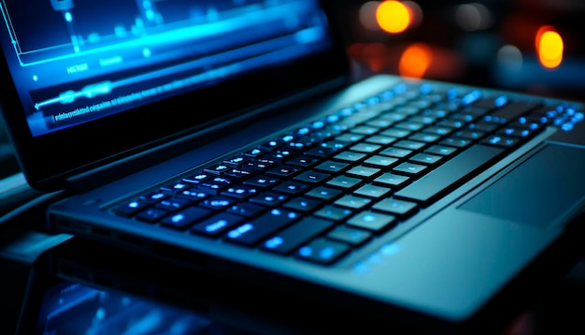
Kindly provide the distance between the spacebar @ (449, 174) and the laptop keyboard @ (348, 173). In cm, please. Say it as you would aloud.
Five centimetres.
